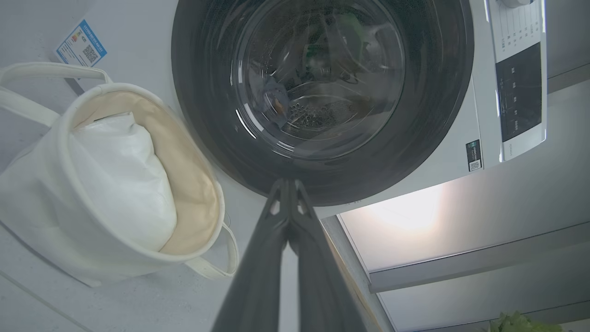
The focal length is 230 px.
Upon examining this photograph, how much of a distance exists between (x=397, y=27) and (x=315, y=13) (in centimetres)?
13.7

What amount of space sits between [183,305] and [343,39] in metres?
0.70

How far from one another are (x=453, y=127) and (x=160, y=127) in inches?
22.57

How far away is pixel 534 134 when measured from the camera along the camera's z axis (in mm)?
405

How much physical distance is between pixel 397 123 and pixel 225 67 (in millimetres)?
331

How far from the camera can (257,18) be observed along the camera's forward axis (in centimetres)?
38.7

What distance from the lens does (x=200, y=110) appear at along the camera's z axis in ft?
1.36

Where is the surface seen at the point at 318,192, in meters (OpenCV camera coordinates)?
(0.050, 0.065, 0.450)

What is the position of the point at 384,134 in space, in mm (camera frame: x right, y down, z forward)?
(172, -48, 429)

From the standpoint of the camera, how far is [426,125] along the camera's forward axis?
1.275 ft

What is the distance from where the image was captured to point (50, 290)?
1.163 feet

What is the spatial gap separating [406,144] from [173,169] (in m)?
0.48

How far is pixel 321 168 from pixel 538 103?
407mm

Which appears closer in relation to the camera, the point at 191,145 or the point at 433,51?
the point at 433,51

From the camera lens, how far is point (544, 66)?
0.36 meters

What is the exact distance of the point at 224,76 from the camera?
0.42 m

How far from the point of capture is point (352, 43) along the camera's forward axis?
0.39 meters

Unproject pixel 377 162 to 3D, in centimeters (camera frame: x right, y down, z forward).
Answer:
(16.0, 0.4, 43.2)

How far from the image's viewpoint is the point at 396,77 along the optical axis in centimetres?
39.7
